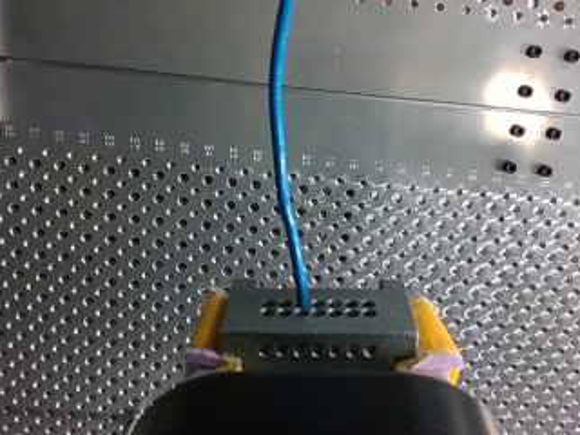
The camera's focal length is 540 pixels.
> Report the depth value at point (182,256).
481 mm
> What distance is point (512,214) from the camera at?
463 mm
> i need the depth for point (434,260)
477 mm
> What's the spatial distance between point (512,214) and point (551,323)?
115 mm
